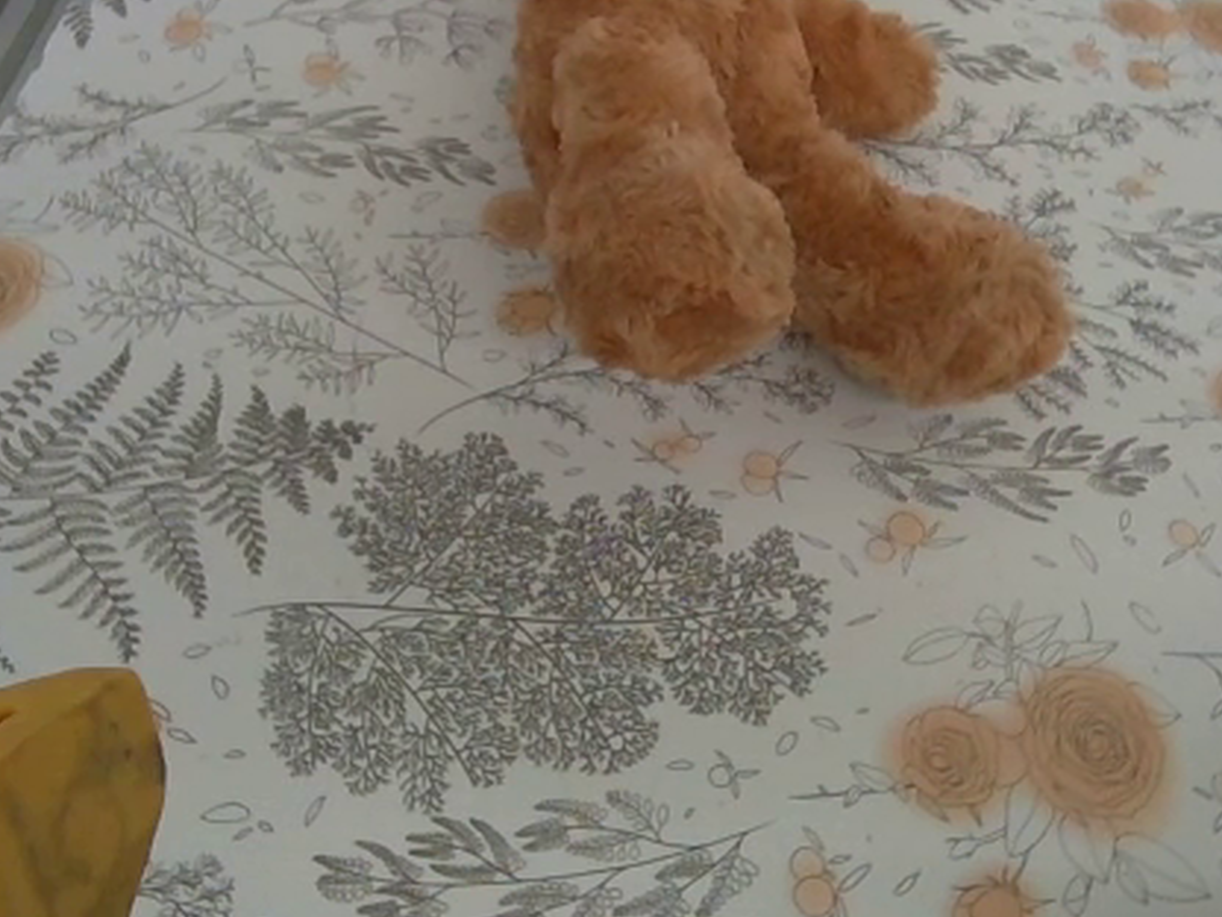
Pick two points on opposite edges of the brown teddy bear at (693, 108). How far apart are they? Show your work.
Physical span ≈ 16.0 cm
Edges: (494, 208), (881, 15)
Span in the image = √((881 − 494)² + (208 − 15)²) = 432 px
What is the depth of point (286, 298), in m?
0.38
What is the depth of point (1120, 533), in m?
0.36
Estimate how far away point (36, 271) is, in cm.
37.4
